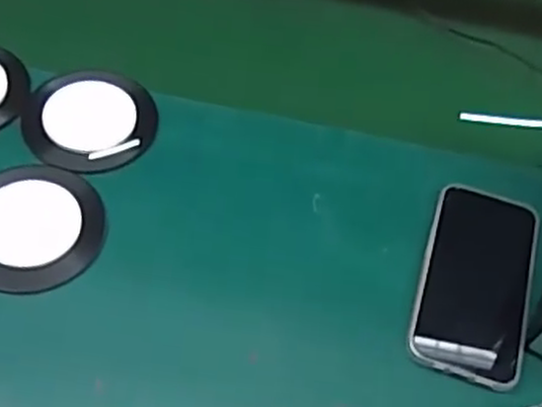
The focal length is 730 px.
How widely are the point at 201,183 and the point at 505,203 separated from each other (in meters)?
0.226

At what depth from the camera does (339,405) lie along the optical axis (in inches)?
17.86

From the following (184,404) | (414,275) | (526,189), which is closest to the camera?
(184,404)

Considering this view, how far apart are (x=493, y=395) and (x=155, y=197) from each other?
266 mm

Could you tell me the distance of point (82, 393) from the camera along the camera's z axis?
439mm

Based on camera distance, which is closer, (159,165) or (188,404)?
(188,404)

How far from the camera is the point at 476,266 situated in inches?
20.37

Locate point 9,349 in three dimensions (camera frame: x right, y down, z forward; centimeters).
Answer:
(-16.2, 9.0, 44.8)

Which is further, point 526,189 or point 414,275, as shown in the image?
point 526,189

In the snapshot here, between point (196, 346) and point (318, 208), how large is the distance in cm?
13.9

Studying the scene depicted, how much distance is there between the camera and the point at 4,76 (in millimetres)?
570

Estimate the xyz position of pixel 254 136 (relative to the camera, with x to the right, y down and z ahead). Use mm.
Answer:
(-13, -52, 569)

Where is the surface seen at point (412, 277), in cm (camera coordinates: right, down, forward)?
(9.8, 5.1, 50.9)

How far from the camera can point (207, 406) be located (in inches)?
17.44

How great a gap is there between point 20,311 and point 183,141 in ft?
0.582

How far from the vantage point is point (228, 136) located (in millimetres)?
566

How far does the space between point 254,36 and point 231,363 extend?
0.383m

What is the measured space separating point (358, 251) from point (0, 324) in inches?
9.65

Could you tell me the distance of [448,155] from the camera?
58.2 cm

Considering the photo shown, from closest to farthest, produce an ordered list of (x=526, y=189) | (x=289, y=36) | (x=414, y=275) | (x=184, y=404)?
(x=184, y=404), (x=414, y=275), (x=526, y=189), (x=289, y=36)

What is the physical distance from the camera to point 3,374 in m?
0.439

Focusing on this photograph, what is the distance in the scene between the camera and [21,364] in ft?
1.459

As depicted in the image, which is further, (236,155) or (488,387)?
(236,155)
